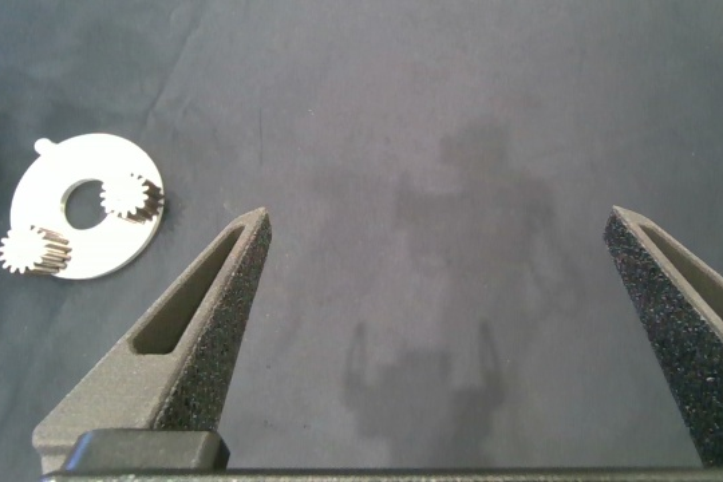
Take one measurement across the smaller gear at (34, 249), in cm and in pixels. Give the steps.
Physical span ≈ 3.9 cm
Endpoints: (34, 226), (34, 273)
Span in the image = 273 - 226 = 47 px
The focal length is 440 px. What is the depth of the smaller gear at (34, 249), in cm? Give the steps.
Distance = focal length · physical span / span in the image = 440 · 3.9 / 47 = 36.5 cm
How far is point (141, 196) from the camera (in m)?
0.372
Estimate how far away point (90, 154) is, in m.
0.408
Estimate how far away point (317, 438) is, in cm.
36.1
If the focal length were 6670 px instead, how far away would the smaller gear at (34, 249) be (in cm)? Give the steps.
Distance = focal length · physical span / span in the image = 6670 · 3.9 / 47 = 553.5 cm
